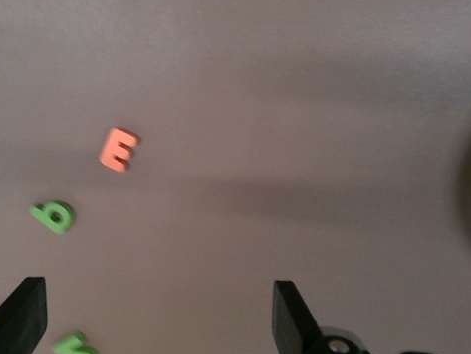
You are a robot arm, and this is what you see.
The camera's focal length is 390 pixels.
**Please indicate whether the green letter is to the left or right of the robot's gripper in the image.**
left

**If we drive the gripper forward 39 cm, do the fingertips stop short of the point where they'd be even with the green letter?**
no

